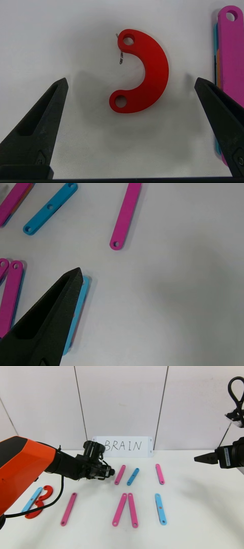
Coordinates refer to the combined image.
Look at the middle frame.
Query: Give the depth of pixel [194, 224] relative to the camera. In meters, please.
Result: It's roughly 0.341 meters from the lens.
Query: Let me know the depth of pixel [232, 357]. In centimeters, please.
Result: That's 28.8 centimeters.
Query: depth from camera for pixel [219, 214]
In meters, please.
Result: Depth: 0.338 meters.
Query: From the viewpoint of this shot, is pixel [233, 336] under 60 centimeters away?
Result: Yes.
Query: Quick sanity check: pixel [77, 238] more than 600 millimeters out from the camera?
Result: No.
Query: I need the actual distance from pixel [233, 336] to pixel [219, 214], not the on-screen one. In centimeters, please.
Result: Best guess: 19.2 centimeters.
